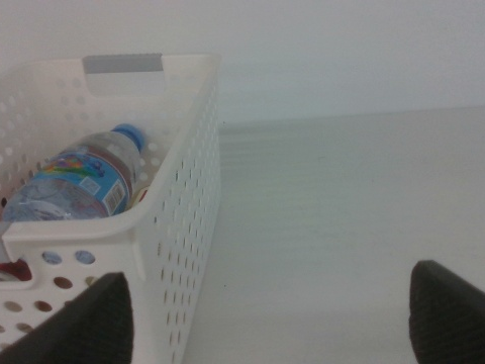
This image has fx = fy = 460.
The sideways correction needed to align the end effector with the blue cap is 0.133 meters left.
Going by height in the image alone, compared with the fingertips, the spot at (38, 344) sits lower.
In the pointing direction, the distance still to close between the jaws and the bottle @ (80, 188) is 0.193 meters.
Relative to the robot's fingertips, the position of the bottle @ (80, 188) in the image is higher.
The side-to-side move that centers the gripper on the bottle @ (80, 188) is 0.128 meters left.
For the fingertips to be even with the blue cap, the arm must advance 0.329 meters.
